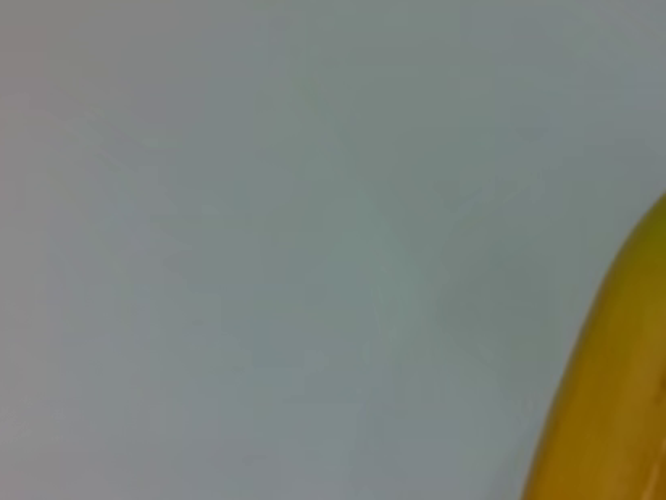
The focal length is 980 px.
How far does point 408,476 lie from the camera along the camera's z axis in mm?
300

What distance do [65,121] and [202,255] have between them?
124 mm

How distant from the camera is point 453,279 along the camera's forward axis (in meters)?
0.33

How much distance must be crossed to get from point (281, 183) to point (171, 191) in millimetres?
53

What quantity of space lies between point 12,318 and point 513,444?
0.22 meters

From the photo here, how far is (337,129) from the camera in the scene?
38.2 centimetres

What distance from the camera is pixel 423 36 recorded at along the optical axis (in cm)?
38.5

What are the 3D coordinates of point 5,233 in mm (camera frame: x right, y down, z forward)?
(-145, -7, 439)

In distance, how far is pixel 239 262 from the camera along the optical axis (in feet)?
1.22

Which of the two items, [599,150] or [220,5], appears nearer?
[599,150]

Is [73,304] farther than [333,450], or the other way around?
[73,304]

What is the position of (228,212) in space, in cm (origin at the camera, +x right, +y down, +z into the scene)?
(-4.1, -1.5, 38.7)

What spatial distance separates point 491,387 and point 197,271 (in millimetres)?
131

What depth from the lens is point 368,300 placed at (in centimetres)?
33.8

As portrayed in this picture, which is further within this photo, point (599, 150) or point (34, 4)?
point (34, 4)

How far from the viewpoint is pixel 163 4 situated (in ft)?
1.54

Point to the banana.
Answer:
(655,421)

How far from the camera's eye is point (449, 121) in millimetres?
360
